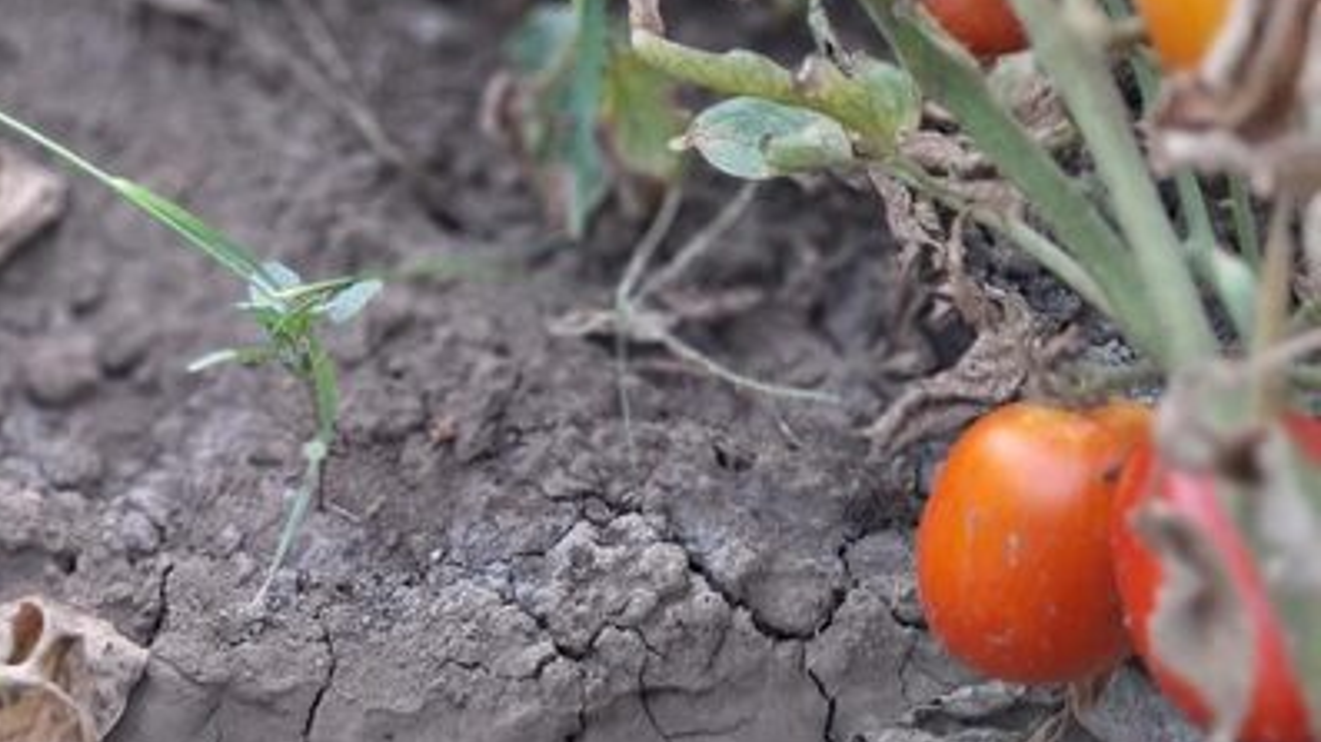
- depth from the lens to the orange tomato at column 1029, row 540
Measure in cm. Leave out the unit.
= 70.9
